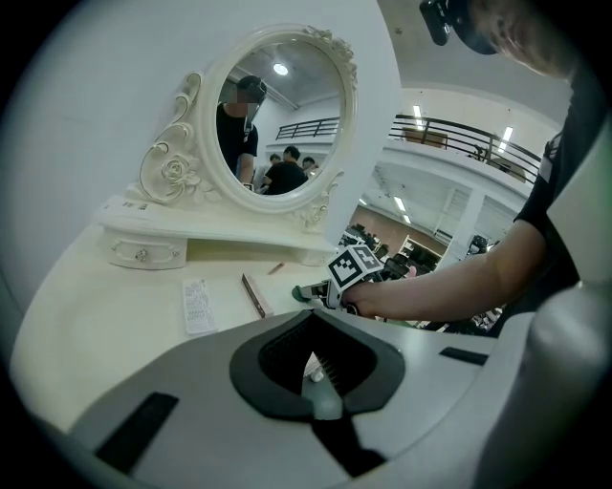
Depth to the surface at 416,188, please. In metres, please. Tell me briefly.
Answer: The estimated depth of the surface at 416,188 from the camera is 2.733m.
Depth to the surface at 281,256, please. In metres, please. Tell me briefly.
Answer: The estimated depth of the surface at 281,256 from the camera is 0.550m.
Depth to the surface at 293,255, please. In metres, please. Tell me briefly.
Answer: The estimated depth of the surface at 293,255 from the camera is 0.598m.
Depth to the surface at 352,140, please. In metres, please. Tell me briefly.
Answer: The estimated depth of the surface at 352,140 from the camera is 0.544m.
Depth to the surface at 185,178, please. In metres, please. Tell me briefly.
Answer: The estimated depth of the surface at 185,178 from the camera is 0.279m.
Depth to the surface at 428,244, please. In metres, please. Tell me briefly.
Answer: The estimated depth of the surface at 428,244 from the camera is 3.948m.
